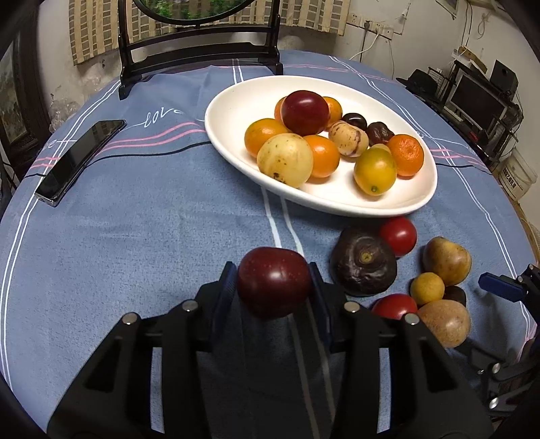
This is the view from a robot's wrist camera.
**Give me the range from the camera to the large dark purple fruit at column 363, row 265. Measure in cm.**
About 11.1 cm.

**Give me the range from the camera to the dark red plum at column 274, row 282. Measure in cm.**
About 9.2 cm.

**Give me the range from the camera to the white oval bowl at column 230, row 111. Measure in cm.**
About 20.8 cm.

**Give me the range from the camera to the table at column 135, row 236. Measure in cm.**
About 12.9 cm.

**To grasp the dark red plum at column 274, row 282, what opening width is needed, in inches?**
Maybe 1.5 in.

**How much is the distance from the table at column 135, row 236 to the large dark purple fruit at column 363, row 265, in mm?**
It comes to 156 mm.

